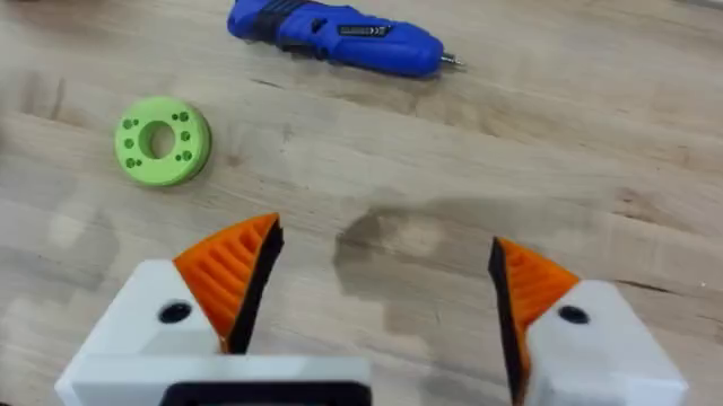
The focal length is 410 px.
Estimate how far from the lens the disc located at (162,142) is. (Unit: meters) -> About 0.420 m from the camera.
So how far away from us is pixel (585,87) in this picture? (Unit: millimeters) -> 396 mm, roughly.
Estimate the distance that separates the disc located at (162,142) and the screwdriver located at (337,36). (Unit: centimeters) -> Close to 20.8 cm.
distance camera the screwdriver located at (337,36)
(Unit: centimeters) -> Depth: 37.2 cm.
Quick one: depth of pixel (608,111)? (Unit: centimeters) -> 39.3 cm, roughly.
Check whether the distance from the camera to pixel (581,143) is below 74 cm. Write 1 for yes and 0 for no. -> 1
